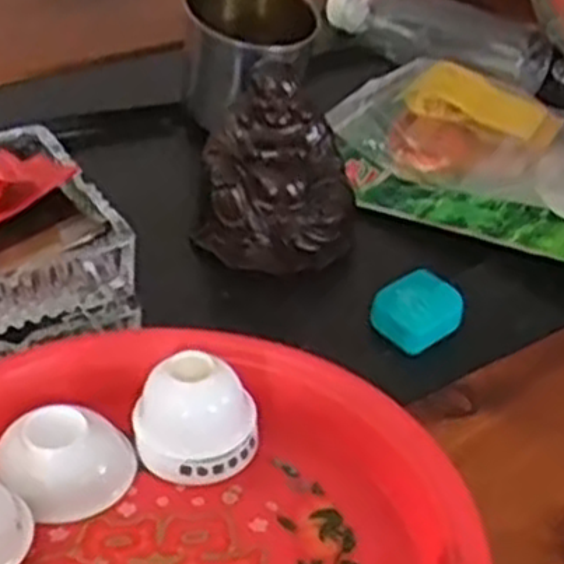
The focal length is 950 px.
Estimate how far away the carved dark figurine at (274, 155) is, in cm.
55.3
